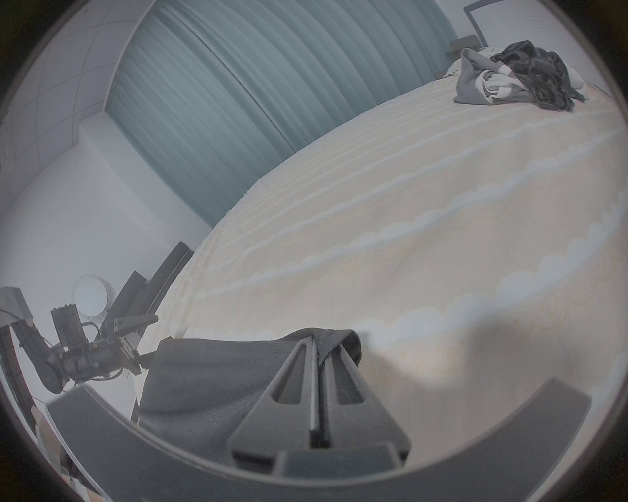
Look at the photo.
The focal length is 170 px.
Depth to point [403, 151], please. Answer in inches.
8.0 in

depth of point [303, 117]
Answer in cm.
115.3 cm

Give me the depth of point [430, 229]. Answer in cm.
10.6 cm

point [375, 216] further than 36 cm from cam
no

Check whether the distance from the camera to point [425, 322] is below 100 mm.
yes

